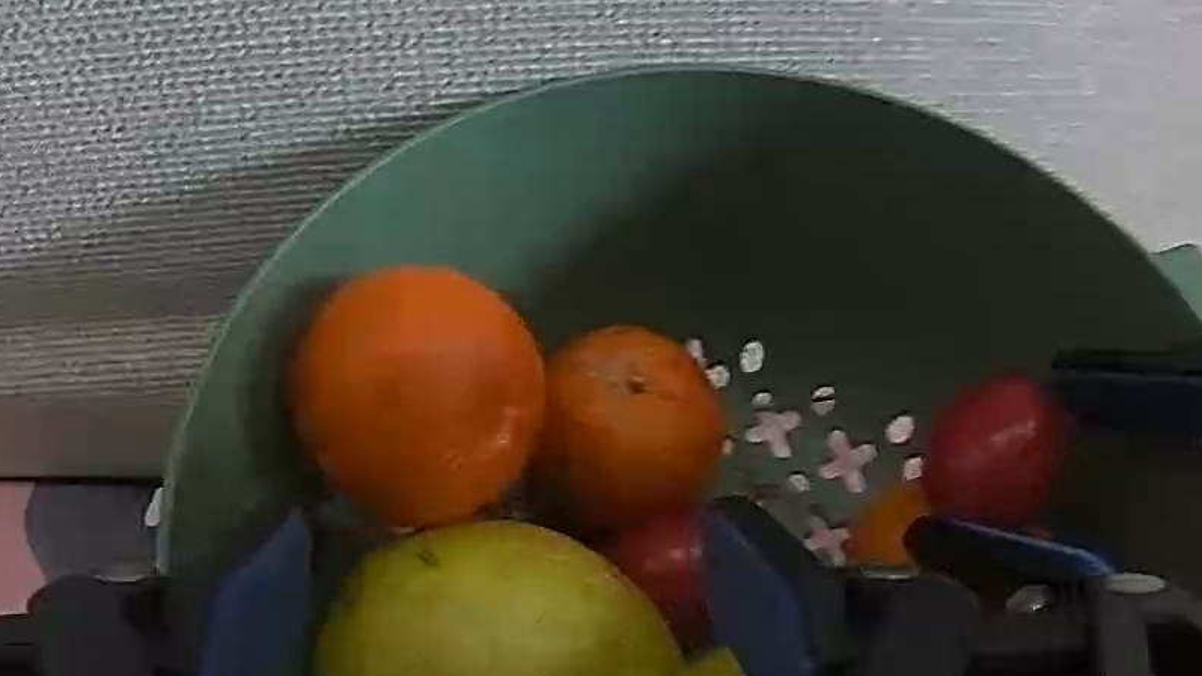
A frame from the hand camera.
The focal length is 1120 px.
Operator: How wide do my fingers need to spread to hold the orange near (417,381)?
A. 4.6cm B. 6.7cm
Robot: A
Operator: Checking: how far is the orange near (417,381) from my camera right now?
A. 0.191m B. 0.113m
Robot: A
